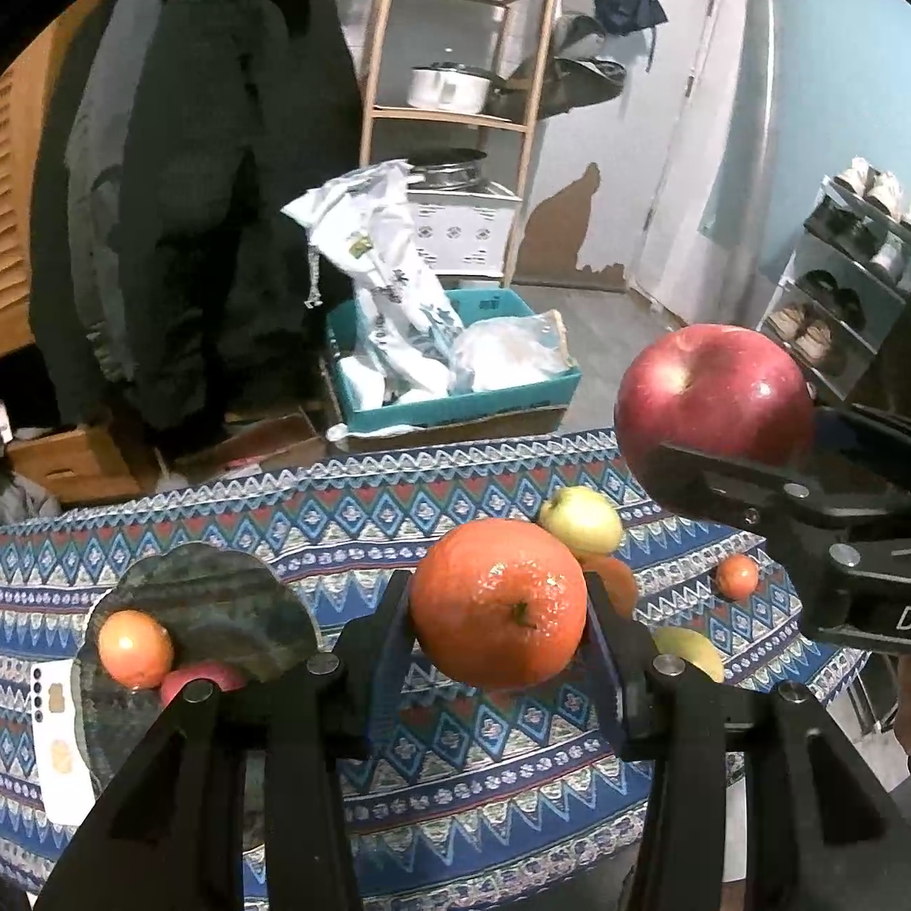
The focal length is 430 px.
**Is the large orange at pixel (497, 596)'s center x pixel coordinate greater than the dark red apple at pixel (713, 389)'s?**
no

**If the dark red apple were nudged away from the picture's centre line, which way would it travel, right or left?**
right

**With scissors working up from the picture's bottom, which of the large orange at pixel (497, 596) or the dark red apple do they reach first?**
the large orange

